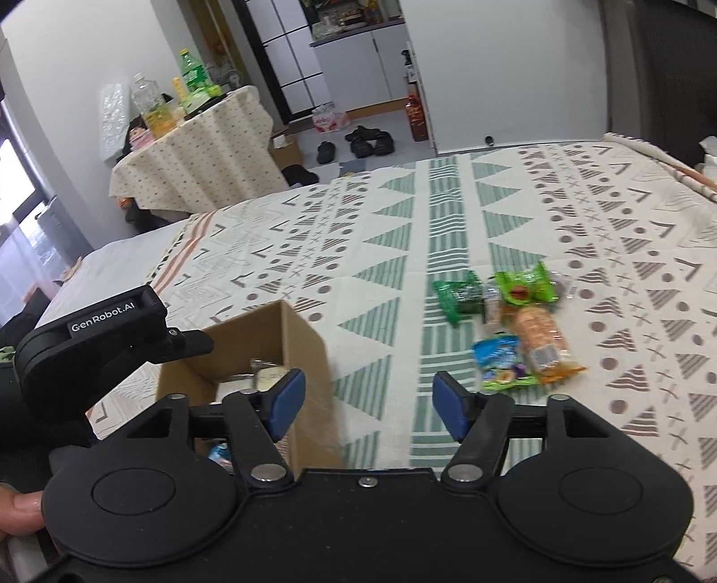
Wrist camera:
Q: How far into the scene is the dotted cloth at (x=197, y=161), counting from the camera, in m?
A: 0.812
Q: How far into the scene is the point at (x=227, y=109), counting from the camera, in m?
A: 0.808
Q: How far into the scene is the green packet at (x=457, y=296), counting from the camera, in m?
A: 0.328
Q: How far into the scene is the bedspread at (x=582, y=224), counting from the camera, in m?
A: 0.379
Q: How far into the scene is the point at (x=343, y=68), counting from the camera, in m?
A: 2.201
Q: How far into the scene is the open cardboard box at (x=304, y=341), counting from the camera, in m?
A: 0.280
